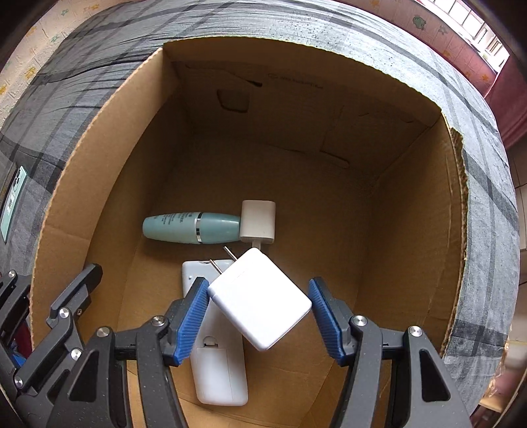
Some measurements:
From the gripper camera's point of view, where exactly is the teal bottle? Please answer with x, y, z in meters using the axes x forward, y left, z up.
(0.152, 0.053, 0.000)
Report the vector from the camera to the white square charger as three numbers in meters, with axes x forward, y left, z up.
(0.107, 0.000, -0.039)
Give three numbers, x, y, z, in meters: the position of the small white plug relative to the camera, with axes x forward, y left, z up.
(0.151, 0.002, 0.004)
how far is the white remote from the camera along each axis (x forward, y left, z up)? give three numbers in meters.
(0.134, 0.033, -0.101)
